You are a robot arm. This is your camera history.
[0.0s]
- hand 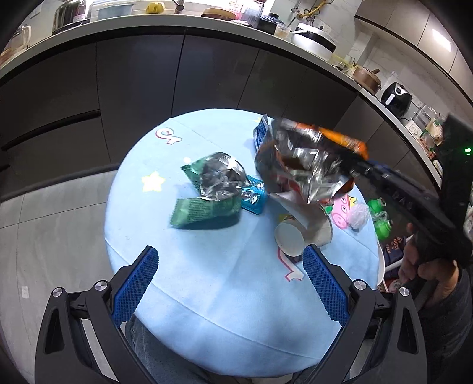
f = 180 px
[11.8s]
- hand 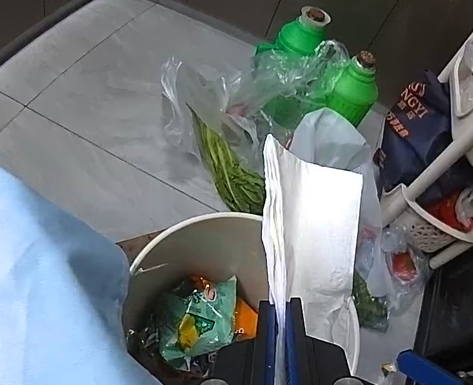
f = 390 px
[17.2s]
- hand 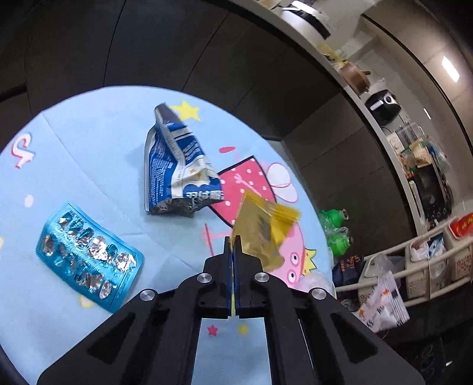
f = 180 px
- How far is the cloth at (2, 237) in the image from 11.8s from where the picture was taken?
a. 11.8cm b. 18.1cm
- b
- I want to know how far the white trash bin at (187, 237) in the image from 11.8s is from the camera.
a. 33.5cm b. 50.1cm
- a
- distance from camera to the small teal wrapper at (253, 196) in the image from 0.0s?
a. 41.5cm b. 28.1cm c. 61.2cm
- b
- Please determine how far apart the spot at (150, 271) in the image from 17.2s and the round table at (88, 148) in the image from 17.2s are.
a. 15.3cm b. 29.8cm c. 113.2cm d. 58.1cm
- a
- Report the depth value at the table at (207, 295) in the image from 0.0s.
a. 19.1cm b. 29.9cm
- a
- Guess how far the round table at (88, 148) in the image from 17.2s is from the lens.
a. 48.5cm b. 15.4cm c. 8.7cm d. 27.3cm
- b
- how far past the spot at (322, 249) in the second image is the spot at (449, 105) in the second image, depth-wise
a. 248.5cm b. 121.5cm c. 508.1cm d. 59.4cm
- d
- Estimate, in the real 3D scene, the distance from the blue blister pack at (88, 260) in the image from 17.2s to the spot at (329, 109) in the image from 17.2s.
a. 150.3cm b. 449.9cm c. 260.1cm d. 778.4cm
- a
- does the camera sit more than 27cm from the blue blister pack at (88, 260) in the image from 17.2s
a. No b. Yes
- a
